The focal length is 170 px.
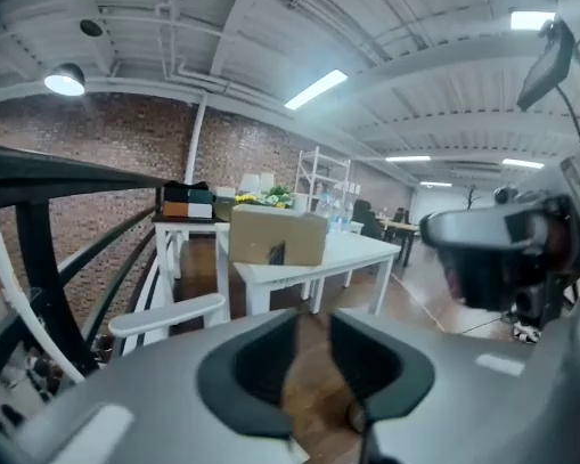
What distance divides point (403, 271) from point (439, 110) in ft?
9.92

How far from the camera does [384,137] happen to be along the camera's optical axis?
332.9 cm

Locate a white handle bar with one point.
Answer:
(165,316)

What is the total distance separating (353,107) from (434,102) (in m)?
1.51

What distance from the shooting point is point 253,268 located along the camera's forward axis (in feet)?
1.34

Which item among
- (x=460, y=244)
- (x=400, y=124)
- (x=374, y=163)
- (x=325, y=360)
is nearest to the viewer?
(x=460, y=244)

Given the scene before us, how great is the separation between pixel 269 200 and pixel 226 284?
2.048 feet

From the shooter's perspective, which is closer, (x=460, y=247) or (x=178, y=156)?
(x=460, y=247)

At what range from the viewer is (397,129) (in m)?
2.98

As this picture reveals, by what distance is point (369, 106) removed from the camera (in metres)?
2.70

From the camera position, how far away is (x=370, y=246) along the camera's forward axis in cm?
76.0

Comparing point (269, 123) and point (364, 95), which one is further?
point (269, 123)

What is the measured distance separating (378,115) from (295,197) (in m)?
3.21

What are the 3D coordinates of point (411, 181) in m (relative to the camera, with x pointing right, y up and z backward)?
(4.021, 1.688, -4.763)

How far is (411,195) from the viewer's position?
4869mm

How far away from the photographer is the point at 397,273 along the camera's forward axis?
241.7cm

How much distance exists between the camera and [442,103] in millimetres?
1791

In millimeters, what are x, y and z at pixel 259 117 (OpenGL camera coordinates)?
(-644, 2232, -3017)
